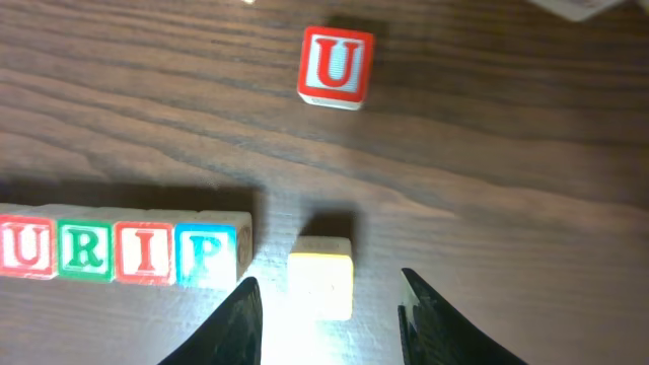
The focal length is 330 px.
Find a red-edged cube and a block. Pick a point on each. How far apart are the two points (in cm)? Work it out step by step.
Red-edged cube: at (27, 234), depth ≈ 16.0 cm
Block: at (337, 49), depth ≈ 14.3 cm
Offset across the image ≈ 17.3 cm
Depth offset = 16.0 - 14.3 = 1.7 cm
Distance = √(offset across the image² + depth offset²) = √(17.3² + 1.7²) = 17.4 cm
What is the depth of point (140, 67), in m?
0.179
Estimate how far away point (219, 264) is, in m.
0.156
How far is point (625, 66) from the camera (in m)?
0.165
